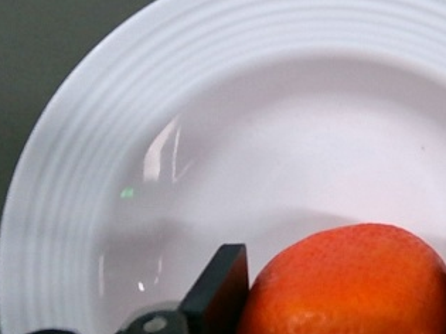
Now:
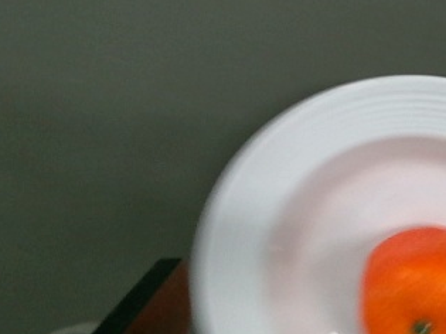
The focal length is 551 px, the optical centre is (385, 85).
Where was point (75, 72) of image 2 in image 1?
out of view
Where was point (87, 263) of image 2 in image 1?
out of view
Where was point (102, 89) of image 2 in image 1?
out of view
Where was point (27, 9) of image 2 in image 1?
out of view
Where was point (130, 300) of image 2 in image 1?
on the gripper
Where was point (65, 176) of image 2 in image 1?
out of view
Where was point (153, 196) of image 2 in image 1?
out of view
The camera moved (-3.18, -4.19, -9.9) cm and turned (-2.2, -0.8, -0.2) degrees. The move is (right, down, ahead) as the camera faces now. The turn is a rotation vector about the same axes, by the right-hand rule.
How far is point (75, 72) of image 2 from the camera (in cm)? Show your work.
In image 1: out of view, so can't triangulate
Depth by eye ≈ 31.2 cm
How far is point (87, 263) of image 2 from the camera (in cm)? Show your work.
In image 1: out of view, so can't triangulate
Depth by eye ≈ 32.4 cm
